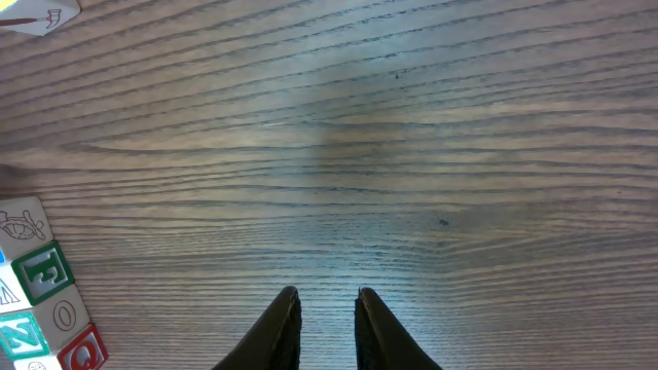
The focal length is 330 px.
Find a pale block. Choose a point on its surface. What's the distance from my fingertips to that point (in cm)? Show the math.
Where the fingertips would meet: at (325, 306), depth ≈ 9.5 cm
Pale block: at (26, 232), depth ≈ 19.6 cm
Ahead = object depth − fingertip depth = 19.6 − 9.5 = 10.1 cm
Right of the fingertips ≈ -17.8 cm
Down from the fingertips ≈ -0.6 cm
Straight-line distance = √(ahead² + right² + down²) = √(10.1² + (-17.8)² + (-0.6)²) = 20.5 cm
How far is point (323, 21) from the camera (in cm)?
16.4
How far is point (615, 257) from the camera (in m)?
0.179
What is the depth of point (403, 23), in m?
0.160
